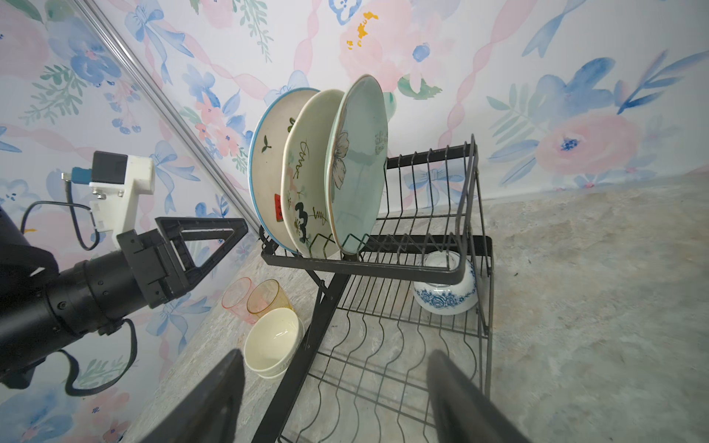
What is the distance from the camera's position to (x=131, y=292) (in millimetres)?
220

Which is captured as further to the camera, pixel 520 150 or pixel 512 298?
pixel 520 150

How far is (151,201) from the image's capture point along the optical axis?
0.718 m

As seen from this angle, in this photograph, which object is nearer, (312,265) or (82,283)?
(82,283)

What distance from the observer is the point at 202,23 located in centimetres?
58.4

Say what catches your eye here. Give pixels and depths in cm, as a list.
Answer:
- yellow tumbler (269,299): 55.8 cm
- pink tumbler (235,297): 59.0 cm

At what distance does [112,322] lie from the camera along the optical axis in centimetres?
22.4

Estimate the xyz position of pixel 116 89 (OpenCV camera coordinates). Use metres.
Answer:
(-0.589, -0.337, 0.672)

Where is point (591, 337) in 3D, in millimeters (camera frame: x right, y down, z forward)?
(343, 145, 332)

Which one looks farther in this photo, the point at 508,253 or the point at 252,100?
the point at 252,100

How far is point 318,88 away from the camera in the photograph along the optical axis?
1.914 feet

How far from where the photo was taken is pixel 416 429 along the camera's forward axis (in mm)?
343

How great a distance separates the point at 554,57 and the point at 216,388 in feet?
1.982

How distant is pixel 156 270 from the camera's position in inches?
8.28

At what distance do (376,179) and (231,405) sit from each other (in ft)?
1.073

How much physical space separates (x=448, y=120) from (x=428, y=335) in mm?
406

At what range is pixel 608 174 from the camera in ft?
1.592

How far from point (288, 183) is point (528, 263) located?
44.4 cm
